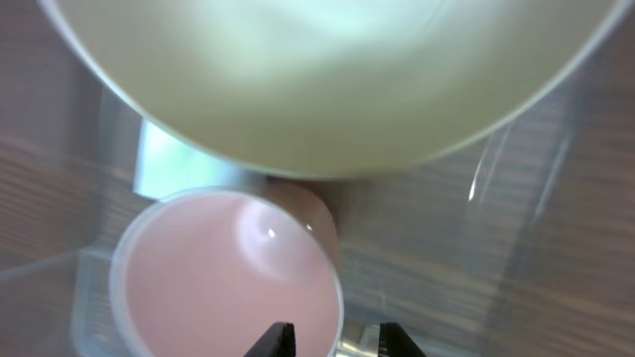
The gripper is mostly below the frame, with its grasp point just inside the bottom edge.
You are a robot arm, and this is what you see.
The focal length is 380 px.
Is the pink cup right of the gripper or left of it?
left
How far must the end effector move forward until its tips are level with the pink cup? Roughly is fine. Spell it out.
eighty-five millimetres
